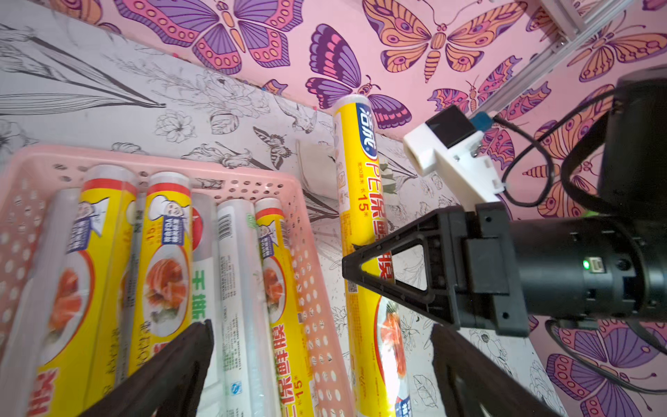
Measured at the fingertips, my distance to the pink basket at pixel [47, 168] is 26.9 cm.
